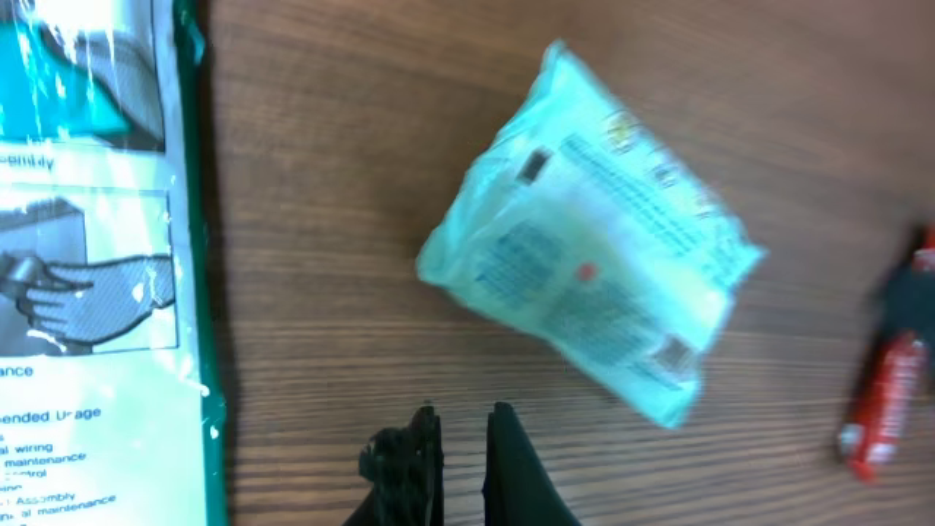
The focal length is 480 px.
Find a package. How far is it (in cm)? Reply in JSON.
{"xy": [589, 247], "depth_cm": 14.8}
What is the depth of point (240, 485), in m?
0.14
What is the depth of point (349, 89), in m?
0.14
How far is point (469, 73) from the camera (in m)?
0.15
